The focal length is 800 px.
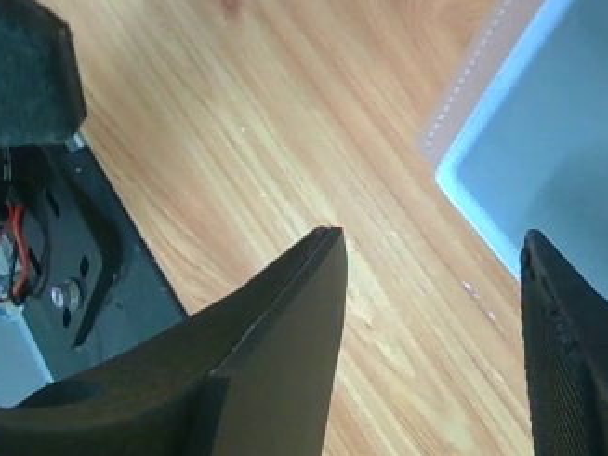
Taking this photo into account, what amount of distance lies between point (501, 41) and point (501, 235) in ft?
0.147

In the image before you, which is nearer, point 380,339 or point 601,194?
point 601,194

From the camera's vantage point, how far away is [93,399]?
0.078 meters

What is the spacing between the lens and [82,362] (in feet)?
1.276

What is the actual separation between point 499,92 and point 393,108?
0.045m

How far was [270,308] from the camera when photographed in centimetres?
10.6

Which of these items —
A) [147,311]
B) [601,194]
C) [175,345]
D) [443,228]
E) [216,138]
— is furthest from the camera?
[147,311]

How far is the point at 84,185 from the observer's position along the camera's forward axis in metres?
0.363

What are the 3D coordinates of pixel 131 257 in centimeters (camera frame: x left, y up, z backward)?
(6.8, -1.1, -34.8)

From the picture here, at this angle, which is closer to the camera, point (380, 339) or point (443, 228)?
point (443, 228)

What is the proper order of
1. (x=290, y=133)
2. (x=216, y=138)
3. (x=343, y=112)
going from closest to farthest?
1. (x=343, y=112)
2. (x=290, y=133)
3. (x=216, y=138)

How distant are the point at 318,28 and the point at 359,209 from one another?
0.054 meters

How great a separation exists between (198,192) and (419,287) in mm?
109

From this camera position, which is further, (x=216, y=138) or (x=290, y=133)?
(x=216, y=138)

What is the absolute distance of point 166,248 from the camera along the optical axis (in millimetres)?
324

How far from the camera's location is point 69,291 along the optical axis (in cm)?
36.8

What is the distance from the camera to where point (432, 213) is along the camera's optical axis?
210mm

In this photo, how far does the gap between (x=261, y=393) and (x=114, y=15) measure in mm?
263

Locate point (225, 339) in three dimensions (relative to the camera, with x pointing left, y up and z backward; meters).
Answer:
(0.008, -0.012, -0.096)

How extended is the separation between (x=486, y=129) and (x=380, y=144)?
0.047 m

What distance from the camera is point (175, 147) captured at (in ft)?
1.003

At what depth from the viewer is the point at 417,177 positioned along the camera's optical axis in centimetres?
21.2

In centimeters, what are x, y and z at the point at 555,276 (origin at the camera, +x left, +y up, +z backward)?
(-3.6, -0.7, -11.1)
